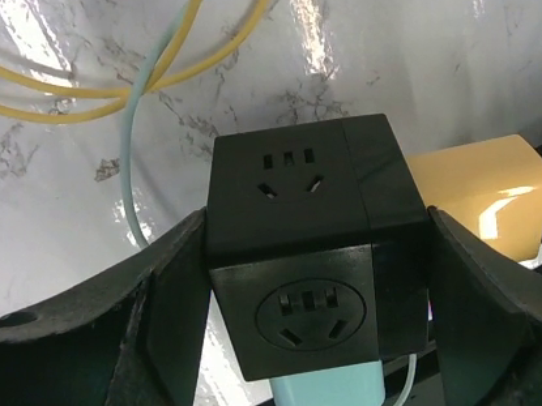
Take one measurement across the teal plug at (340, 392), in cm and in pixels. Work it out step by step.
Actual size ≈ 3.7 cm
Edge pixels: (275, 404), (382, 386)
Size in the image = √((382 − 275)² + (404 − 386)²) = 109 px
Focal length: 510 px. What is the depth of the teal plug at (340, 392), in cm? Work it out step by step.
Depth = focal length × actual size / size in the image = 510 × 3.7 / 109 = 17.3 cm
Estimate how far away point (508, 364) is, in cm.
8.3
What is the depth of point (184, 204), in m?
0.196
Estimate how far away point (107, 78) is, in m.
0.171
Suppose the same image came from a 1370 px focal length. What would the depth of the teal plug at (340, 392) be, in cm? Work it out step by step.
Depth = focal length × actual size / size in the image = 1370 × 3.7 / 109 = 46.5 cm
